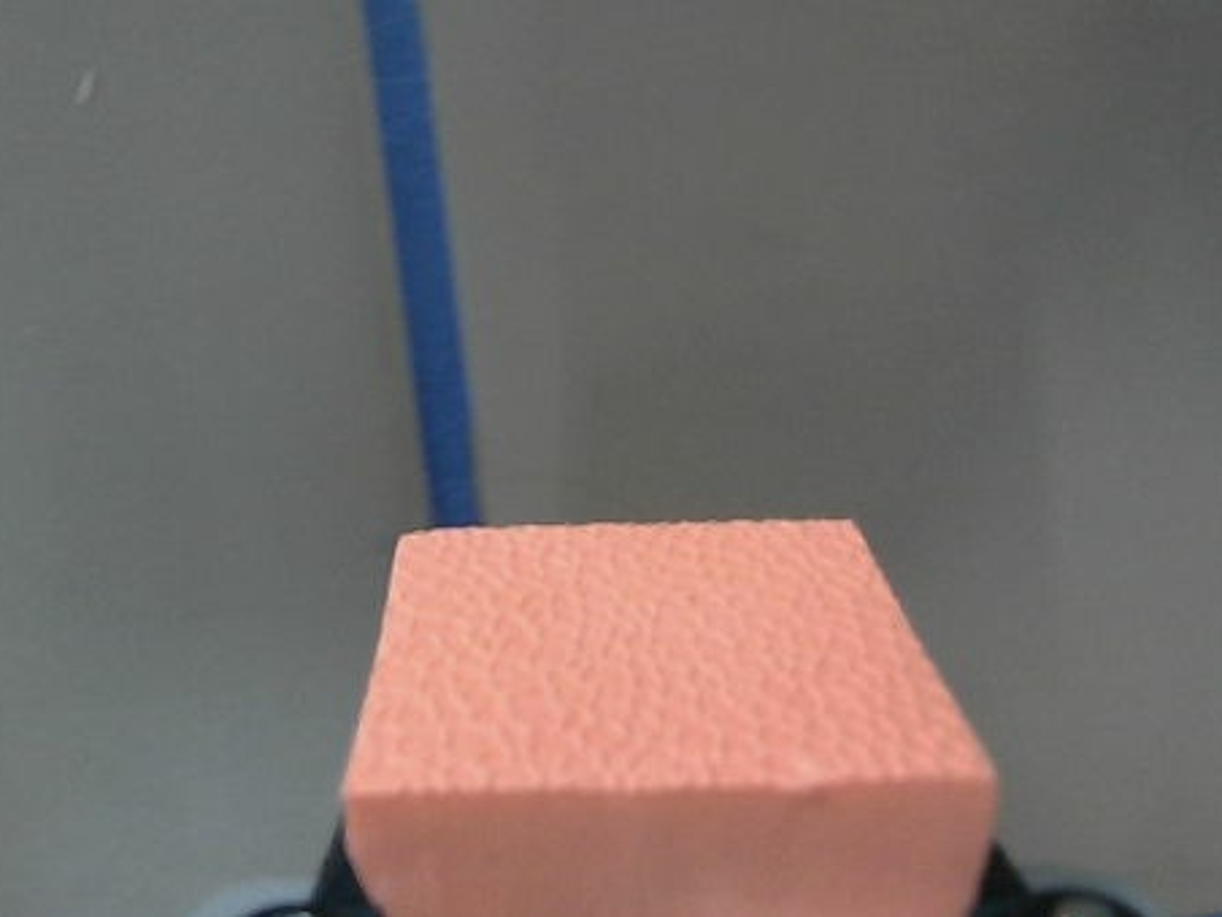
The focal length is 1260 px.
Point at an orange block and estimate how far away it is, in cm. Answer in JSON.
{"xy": [666, 758], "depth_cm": 12.1}
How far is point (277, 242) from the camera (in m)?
0.216
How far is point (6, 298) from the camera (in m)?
0.219
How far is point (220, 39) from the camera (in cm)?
21.2
